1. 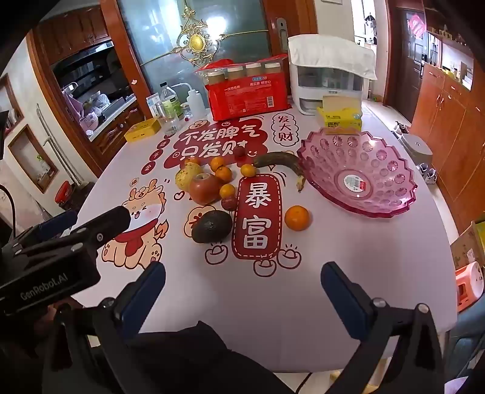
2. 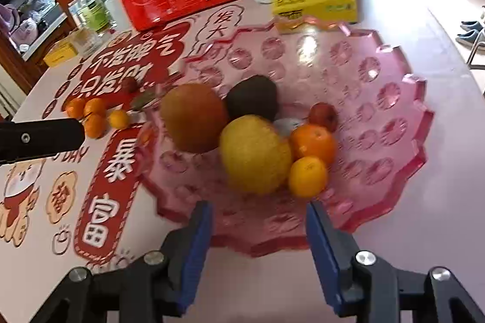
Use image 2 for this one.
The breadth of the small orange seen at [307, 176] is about 3.1 cm.
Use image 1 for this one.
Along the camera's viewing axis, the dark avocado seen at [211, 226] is 32.0 cm out.
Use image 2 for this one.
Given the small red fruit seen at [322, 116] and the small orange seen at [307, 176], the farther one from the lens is the small red fruit.
